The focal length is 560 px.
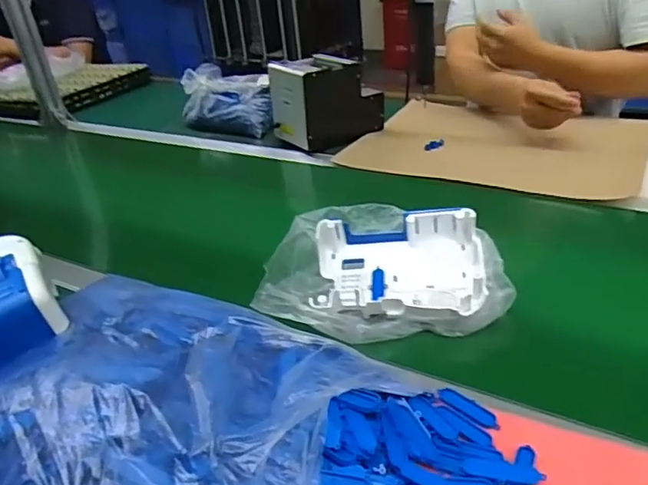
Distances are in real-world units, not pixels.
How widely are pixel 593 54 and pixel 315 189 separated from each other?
1.876 feet

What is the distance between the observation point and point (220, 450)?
39.8 cm

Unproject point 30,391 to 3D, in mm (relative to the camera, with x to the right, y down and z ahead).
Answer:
(-232, 118, 441)

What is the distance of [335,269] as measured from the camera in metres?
0.679

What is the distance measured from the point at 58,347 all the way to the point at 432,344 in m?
0.394

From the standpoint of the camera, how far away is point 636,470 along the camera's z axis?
0.401 meters

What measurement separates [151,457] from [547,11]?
109.1 cm

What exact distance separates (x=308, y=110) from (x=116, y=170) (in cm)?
69.4

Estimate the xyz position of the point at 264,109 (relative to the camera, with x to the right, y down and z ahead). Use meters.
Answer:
(-0.124, -0.279, 1.166)

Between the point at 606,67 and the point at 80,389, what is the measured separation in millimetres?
1025

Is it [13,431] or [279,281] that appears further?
[279,281]

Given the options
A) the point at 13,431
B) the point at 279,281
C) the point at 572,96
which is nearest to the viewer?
the point at 13,431

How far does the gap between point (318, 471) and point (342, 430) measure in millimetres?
46

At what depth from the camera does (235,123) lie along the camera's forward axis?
116.9 centimetres

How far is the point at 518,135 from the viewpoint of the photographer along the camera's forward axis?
3.610 ft

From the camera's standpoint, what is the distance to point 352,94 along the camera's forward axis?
3.391ft

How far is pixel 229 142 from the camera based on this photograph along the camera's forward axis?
1.196 m

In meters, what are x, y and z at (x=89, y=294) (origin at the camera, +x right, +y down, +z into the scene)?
(-0.233, 0.052, 0.554)

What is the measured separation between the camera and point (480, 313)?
22.39 inches

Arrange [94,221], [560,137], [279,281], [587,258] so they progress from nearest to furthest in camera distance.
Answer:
[279,281] → [560,137] → [587,258] → [94,221]

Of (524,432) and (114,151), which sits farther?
(114,151)

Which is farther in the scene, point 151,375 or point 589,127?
point 589,127

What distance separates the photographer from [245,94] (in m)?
1.177
